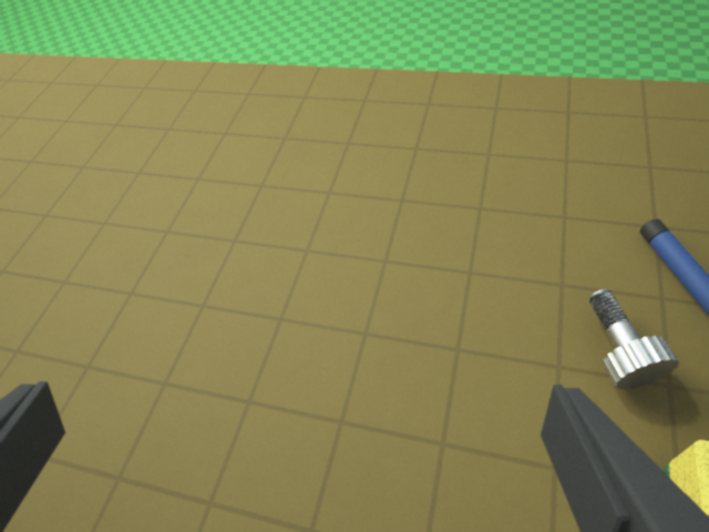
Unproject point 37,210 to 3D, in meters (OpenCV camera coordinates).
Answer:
(-0.229, -0.040, 0.374)

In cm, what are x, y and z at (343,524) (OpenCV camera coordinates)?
(-0.5, 11.3, 22.7)

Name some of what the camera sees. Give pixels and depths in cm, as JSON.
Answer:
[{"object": "bolt", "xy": [630, 350], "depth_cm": 22.9}]

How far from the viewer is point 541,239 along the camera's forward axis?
304 millimetres

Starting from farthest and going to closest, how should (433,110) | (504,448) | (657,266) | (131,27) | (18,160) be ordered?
1. (131,27)
2. (18,160)
3. (433,110)
4. (657,266)
5. (504,448)

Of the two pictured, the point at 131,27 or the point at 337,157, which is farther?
the point at 131,27

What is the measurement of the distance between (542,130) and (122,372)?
309 mm

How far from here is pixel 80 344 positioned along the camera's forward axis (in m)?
0.30

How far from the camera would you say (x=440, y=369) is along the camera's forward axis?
264 millimetres

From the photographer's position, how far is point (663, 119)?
1.149ft

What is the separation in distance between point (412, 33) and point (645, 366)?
5.019 ft

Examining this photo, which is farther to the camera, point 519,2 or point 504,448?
point 519,2

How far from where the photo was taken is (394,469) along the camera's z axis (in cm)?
23.8

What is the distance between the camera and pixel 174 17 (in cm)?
180.7

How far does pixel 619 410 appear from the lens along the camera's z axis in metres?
0.24

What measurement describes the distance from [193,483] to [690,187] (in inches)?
12.78

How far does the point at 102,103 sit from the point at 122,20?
5.546 ft

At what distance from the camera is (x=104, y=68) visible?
18.84 inches
